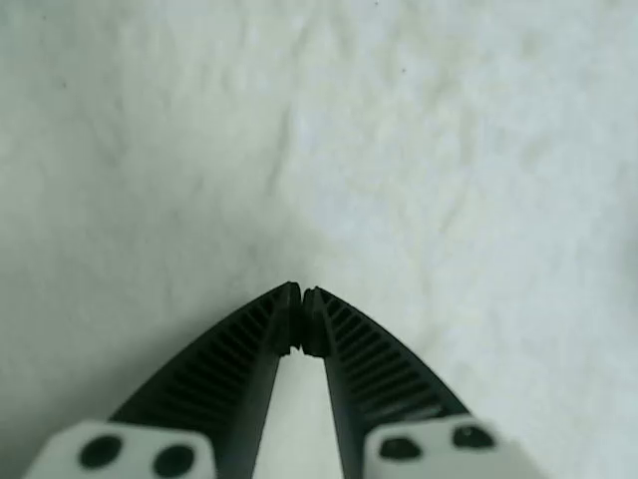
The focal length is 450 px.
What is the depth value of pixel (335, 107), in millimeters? It's about 145 mm away.
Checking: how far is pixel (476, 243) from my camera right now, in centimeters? Roughly 14.6 cm.
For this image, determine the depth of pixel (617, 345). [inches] About 5.8 in from the camera.
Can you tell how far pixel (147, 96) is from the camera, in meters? Somewhere near 0.139 m.
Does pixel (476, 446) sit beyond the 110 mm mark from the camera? nope
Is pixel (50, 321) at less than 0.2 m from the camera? yep
